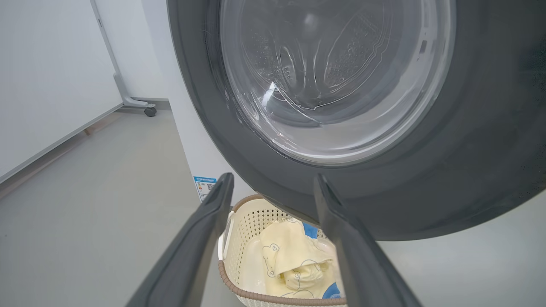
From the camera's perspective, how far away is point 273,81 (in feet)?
1.366

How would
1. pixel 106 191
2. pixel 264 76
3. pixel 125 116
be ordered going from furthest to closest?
pixel 125 116 > pixel 106 191 > pixel 264 76

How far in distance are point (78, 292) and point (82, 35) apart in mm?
1019

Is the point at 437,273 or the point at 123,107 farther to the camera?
the point at 123,107

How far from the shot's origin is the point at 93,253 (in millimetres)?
529

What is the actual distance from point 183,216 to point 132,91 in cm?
91.6

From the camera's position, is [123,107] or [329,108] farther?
[123,107]

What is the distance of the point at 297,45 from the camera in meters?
0.380

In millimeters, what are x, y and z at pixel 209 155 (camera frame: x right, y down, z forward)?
(-148, 16, 500)

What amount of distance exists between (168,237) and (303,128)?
46.4 centimetres

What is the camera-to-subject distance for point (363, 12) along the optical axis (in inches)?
12.94

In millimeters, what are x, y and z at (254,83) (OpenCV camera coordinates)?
(-35, -127, 408)

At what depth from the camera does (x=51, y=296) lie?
0.444 meters

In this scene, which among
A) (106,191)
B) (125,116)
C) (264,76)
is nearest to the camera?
(264,76)

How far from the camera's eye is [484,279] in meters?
0.461

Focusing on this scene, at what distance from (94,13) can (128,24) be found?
15.8cm

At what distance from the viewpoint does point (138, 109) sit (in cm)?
120.8

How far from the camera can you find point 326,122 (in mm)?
428

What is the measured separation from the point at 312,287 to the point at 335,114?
350mm

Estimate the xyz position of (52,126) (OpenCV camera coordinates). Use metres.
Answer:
(-0.888, -0.090, 0.815)

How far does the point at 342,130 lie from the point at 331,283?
0.321 meters

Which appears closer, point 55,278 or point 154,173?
point 55,278

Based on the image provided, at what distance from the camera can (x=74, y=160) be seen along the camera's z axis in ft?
2.780
